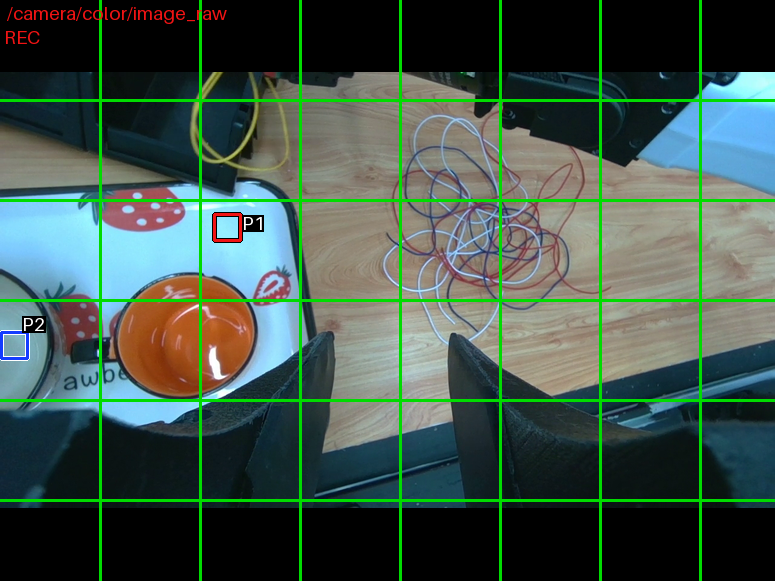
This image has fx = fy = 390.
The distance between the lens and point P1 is 37.1 centimeters.
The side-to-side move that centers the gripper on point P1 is 15.8 centimeters to the left.
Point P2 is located 32.6 centimeters from the end effector's fingertips.
